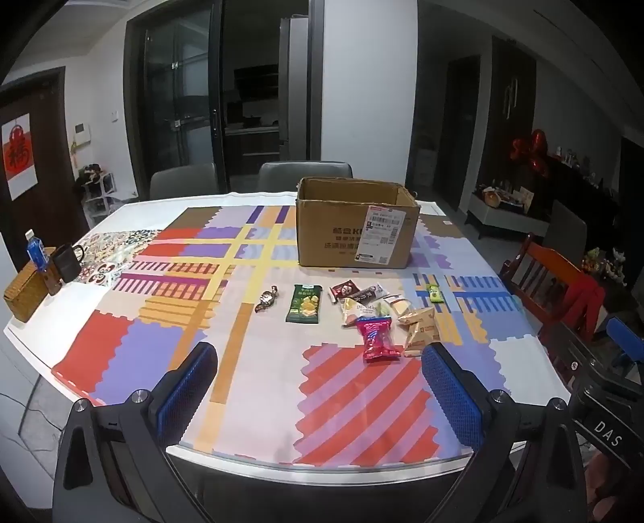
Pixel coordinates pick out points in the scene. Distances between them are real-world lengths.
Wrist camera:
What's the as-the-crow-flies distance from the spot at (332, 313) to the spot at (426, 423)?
23.8cm
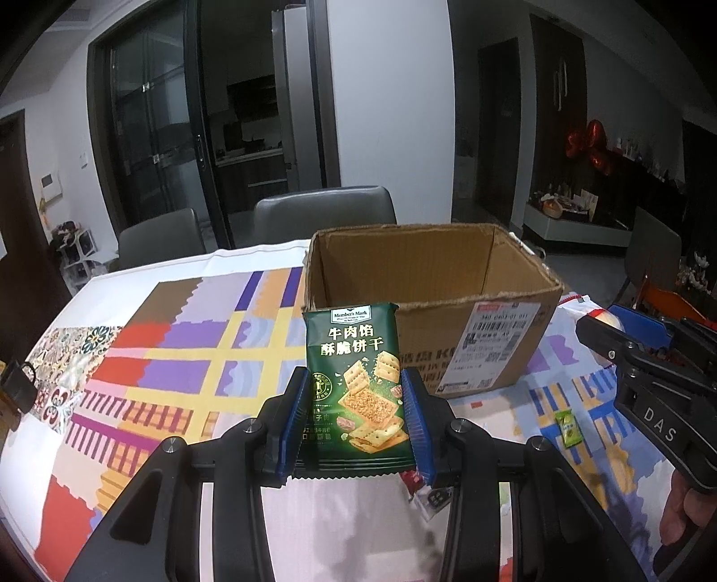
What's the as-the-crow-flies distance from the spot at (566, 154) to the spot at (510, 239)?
259.4cm
